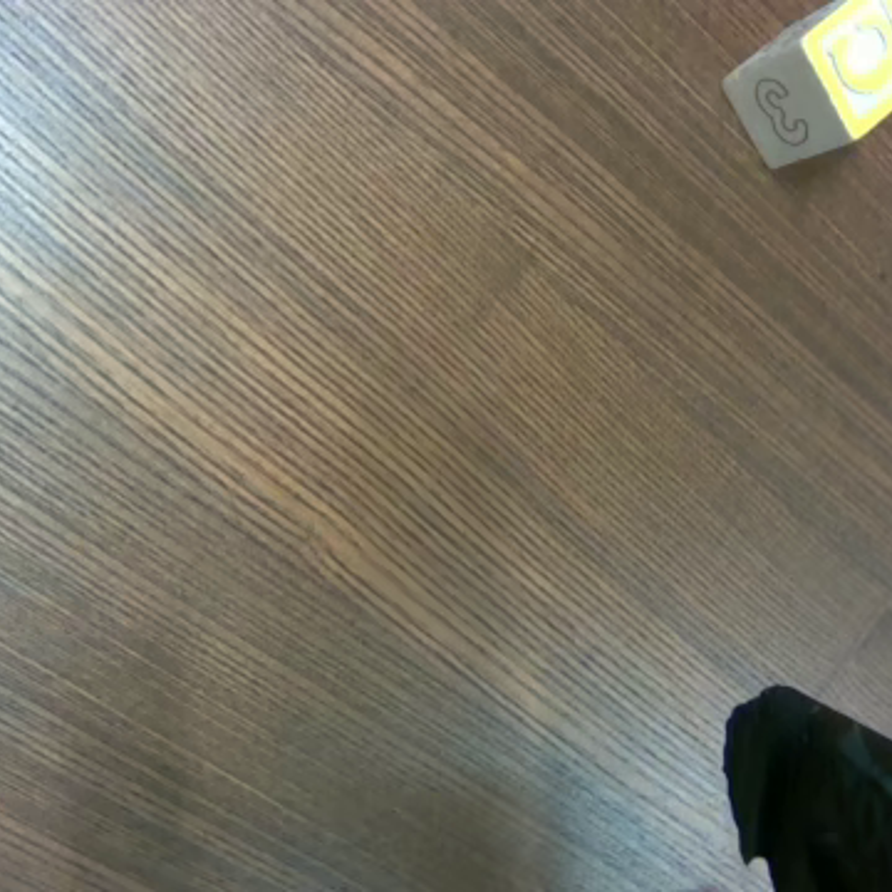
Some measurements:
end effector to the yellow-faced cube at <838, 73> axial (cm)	15
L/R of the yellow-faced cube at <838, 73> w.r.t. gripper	right
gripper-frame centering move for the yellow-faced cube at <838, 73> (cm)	right by 12; up by 7
